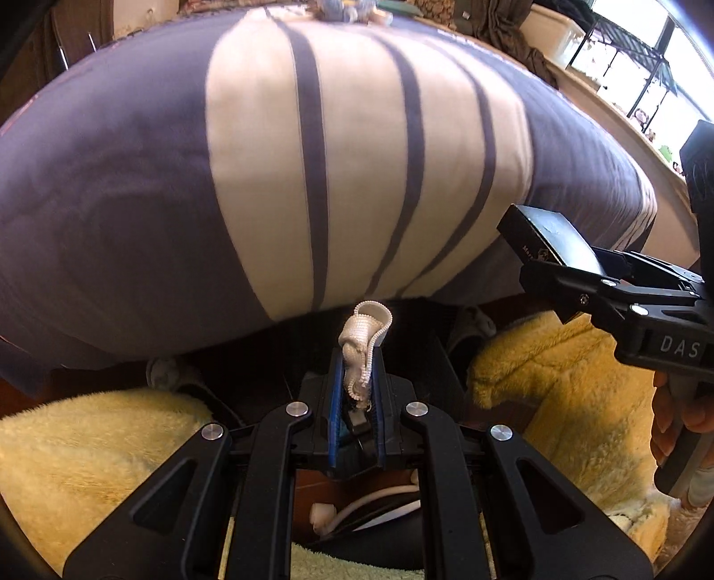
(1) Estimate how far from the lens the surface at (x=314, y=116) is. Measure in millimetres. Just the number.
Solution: 105
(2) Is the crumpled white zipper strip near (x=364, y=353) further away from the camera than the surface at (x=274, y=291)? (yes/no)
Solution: No.
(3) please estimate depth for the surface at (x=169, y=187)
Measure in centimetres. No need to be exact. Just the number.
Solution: 10
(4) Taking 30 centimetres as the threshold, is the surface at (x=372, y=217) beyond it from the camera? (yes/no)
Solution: No.
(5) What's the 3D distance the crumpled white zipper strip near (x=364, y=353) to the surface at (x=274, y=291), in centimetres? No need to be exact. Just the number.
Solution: 11
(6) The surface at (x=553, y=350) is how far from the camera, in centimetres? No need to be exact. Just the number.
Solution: 32
